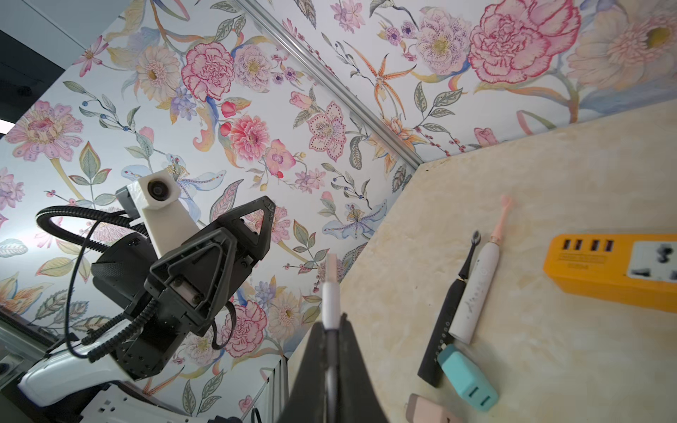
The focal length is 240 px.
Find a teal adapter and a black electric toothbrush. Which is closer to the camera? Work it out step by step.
Teal adapter: pixel (467, 376), depth ≈ 23.5 cm
Black electric toothbrush: pixel (445, 322), depth ≈ 31.9 cm
Compare the depths: 23.5 < 31.9
Closer: teal adapter
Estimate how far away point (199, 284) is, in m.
0.192
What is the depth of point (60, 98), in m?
0.631
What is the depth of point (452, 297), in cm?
33.5
